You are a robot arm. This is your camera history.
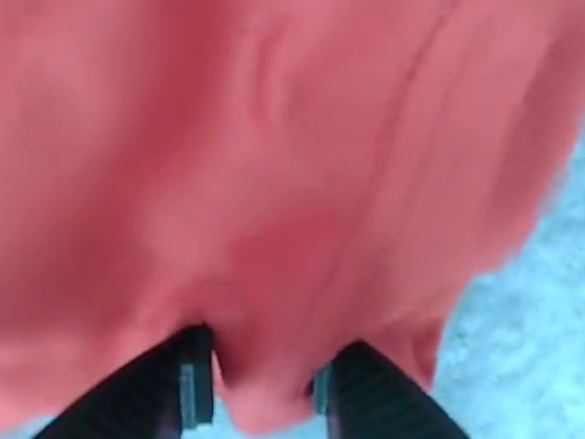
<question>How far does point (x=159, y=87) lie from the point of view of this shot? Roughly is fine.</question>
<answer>10 centimeters</answer>
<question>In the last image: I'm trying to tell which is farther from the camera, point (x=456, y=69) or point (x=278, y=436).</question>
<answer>point (x=278, y=436)</answer>
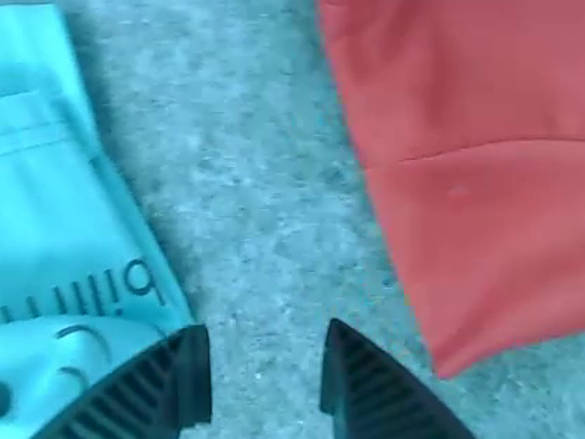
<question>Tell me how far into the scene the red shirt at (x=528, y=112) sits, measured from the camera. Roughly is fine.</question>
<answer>22 centimeters</answer>
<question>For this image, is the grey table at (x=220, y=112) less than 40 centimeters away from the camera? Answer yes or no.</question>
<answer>yes</answer>
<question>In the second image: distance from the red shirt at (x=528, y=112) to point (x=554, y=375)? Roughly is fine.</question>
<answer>10 centimeters</answer>
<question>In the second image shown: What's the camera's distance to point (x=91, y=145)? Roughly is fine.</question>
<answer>21 centimeters</answer>
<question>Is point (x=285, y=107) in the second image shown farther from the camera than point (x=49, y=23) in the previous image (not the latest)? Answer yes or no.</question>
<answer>yes</answer>
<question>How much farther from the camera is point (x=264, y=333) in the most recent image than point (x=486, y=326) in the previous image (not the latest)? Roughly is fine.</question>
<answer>9 centimeters</answer>
